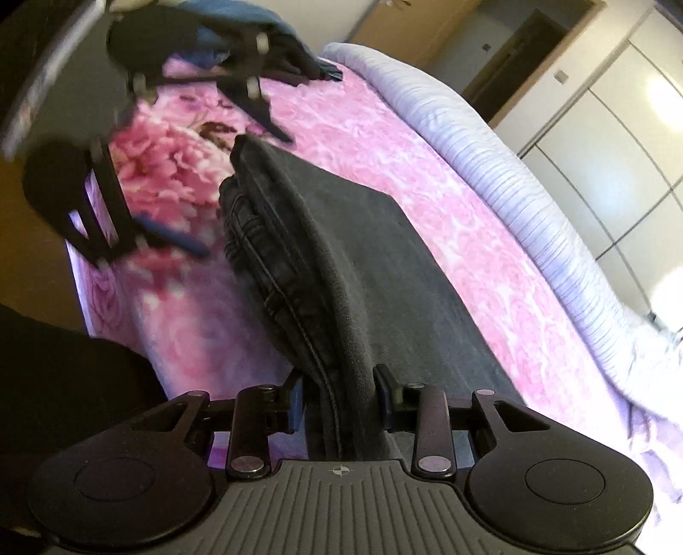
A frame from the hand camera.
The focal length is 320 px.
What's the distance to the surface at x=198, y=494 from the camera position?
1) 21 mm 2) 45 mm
2)
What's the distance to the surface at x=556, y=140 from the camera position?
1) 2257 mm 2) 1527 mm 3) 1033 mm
2)
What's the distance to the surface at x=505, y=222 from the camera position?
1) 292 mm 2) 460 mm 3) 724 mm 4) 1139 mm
3)
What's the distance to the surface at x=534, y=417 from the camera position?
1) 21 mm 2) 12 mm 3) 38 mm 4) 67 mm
4)
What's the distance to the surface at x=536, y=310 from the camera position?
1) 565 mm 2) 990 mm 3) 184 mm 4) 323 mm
1)
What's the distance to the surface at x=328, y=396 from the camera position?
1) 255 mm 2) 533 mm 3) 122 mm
3)
